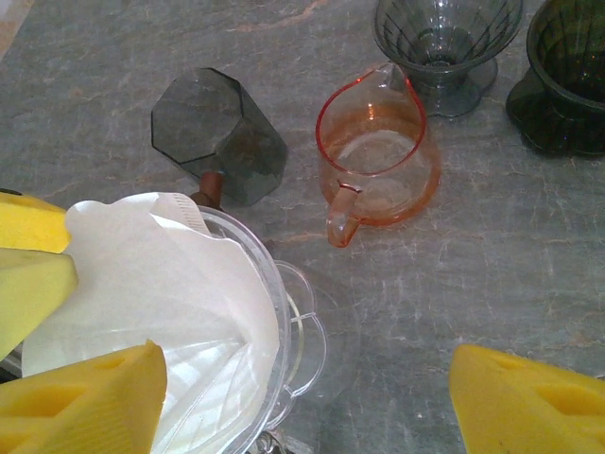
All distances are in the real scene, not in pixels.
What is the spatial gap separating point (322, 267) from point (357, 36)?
0.790ft

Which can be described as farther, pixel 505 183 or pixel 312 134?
pixel 312 134

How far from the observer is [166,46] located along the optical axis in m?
0.450

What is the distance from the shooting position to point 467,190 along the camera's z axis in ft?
1.013

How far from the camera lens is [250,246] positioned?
0.141m

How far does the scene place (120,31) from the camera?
0.481m

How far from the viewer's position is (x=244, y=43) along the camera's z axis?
418mm

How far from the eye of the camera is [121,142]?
42.8cm

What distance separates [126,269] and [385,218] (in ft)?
0.657

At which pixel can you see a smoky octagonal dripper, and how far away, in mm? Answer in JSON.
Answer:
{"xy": [221, 133], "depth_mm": 275}

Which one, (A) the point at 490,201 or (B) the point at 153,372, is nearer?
(B) the point at 153,372

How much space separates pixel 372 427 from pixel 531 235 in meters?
0.193

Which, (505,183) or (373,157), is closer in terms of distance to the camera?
(505,183)

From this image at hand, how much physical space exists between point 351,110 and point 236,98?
8.9cm

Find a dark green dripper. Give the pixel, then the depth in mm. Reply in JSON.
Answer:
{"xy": [567, 77], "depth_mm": 286}

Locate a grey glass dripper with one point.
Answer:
(444,38)

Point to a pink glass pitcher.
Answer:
[378,161]

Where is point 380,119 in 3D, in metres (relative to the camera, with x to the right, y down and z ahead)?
(0.064, -0.090, 0.319)

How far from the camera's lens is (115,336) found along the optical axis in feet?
0.525

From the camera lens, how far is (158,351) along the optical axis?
9.0cm

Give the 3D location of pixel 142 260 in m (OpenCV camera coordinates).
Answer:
(-0.068, 0.015, 0.152)
